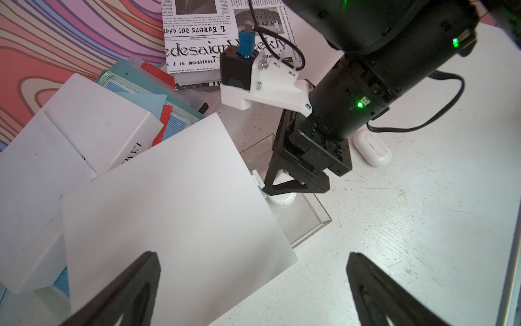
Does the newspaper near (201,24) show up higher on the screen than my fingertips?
Yes
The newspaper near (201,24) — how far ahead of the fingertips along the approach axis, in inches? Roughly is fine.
15 inches
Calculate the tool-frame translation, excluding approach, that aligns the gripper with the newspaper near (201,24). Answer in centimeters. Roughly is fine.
Left by 12 centimeters; up by 15 centimeters
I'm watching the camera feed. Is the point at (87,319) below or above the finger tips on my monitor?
Below
